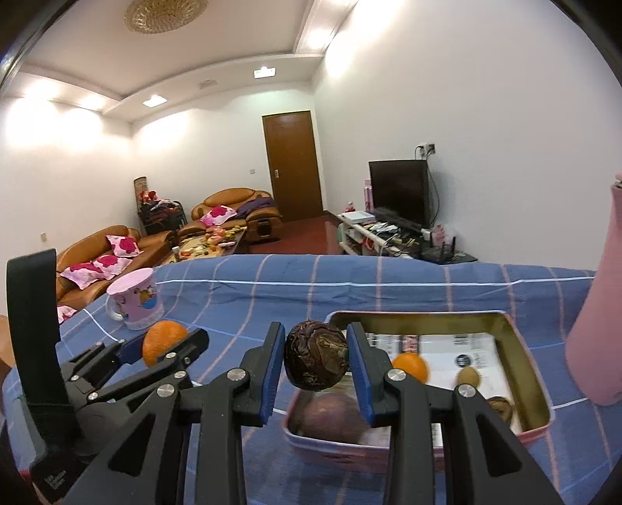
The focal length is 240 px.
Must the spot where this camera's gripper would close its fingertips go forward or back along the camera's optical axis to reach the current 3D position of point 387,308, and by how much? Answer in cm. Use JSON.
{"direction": "forward", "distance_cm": 14.8}

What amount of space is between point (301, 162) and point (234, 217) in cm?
167.1

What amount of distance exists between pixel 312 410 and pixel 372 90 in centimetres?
248.1

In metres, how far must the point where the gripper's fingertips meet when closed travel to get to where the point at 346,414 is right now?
0.065

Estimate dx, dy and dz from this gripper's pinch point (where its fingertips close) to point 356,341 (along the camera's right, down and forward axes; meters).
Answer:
(0.017, -0.005, -0.033)

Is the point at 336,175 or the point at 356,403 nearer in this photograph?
the point at 356,403

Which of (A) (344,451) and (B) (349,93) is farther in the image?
(B) (349,93)

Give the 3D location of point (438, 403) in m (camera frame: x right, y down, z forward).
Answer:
(0.041, 0.045, 0.061)

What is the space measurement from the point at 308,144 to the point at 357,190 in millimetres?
1864

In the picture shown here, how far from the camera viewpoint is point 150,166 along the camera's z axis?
134.14 inches

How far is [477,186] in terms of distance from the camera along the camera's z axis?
1.027m

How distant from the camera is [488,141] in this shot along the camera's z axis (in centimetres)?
84.9

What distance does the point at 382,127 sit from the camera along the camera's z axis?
1.851 m

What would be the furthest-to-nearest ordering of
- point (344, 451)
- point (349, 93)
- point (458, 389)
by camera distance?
point (349, 93)
point (344, 451)
point (458, 389)

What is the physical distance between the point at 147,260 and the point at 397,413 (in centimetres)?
295.2

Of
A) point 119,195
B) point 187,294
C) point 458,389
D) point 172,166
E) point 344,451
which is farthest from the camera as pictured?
point 172,166

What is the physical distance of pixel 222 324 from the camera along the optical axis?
1.073 ft

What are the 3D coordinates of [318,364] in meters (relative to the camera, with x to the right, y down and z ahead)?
(0.002, 0.043, 0.101)

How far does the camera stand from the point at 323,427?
12.9 cm

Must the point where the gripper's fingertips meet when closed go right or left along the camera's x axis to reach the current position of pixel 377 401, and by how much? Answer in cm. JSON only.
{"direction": "right", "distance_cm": 1.9}

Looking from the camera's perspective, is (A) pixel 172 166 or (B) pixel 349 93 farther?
(A) pixel 172 166

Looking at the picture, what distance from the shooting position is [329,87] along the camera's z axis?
2.767m

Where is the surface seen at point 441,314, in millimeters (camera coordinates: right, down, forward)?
(134, 49, 221)

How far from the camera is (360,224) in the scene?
2035 mm

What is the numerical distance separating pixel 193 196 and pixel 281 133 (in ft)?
6.473

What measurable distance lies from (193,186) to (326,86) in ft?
9.279

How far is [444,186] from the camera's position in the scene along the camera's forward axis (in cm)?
130.6
